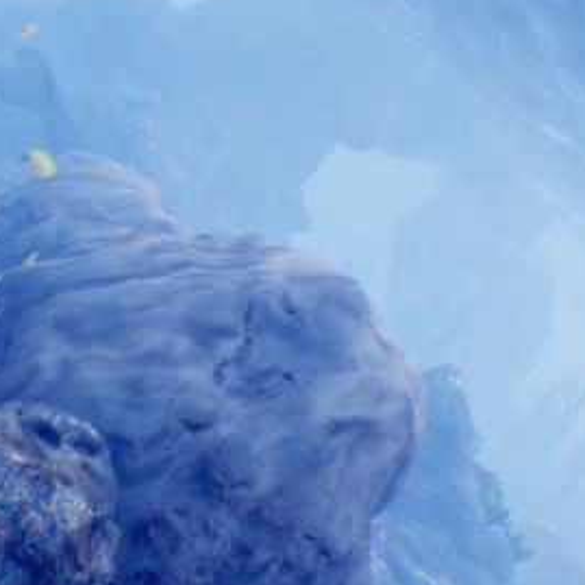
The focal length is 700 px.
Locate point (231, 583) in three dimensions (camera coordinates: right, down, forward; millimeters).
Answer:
(-530, 2390, 5842)

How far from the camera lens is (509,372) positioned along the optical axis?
41174 mm

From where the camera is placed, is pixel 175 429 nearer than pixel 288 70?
Yes

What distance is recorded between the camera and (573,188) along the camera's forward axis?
32053 millimetres

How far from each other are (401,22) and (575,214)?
16.2 m

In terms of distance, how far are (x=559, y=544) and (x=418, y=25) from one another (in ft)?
59.3

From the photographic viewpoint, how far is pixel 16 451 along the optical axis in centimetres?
472

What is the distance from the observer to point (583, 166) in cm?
2744

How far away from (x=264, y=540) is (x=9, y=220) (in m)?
7.66

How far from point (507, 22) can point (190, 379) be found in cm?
1643

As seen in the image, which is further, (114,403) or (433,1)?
(433,1)

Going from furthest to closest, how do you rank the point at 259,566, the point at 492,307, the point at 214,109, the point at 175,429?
the point at 492,307
the point at 214,109
the point at 175,429
the point at 259,566

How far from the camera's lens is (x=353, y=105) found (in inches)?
1216

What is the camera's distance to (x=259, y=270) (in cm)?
813

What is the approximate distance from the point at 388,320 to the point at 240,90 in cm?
1858

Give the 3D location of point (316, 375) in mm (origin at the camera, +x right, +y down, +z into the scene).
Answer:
(202, 791, 6886)

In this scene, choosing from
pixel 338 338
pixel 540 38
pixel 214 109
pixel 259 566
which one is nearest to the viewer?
pixel 259 566

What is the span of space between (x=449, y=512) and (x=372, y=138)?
61.0 feet

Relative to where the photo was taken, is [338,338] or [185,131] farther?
[185,131]

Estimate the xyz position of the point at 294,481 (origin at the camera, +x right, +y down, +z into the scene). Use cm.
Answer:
(-1, 160, 604)

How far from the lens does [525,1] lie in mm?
17131

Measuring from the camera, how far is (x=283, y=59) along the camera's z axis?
28.6 m

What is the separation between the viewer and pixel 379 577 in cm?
1413
